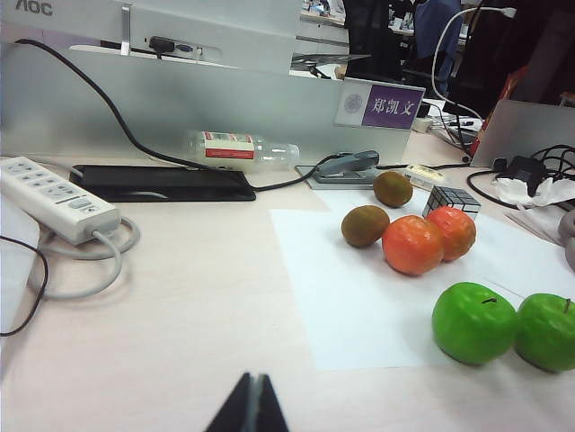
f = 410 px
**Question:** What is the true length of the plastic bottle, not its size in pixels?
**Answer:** ~20.0 cm

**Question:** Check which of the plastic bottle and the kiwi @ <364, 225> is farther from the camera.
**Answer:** the plastic bottle

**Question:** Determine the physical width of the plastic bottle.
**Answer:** ~6.1 cm

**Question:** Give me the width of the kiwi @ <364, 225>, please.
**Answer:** ~6.5 cm

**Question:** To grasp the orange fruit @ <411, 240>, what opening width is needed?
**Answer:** ~7.4 cm

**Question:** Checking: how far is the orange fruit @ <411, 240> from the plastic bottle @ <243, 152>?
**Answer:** ~32.1 cm

